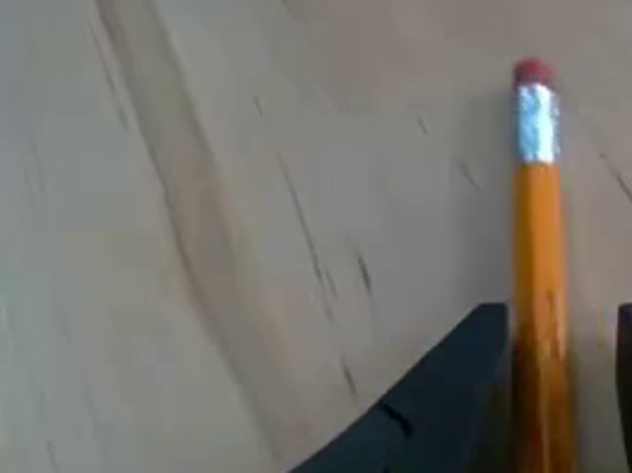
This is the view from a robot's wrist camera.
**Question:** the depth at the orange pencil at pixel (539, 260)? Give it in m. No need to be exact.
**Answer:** The orange pencil at pixel (539, 260) sits about 0.10 metres away.

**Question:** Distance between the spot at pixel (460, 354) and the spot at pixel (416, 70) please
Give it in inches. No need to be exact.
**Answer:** roughly 2 inches

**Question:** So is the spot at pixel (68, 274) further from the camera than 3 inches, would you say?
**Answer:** Yes.

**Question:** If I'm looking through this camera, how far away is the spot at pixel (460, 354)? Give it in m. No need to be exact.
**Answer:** Approximately 0.09 metres.

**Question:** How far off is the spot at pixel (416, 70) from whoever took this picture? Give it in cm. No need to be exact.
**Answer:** Looks like 12 centimetres.

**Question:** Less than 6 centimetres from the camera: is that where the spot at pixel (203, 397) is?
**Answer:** No.

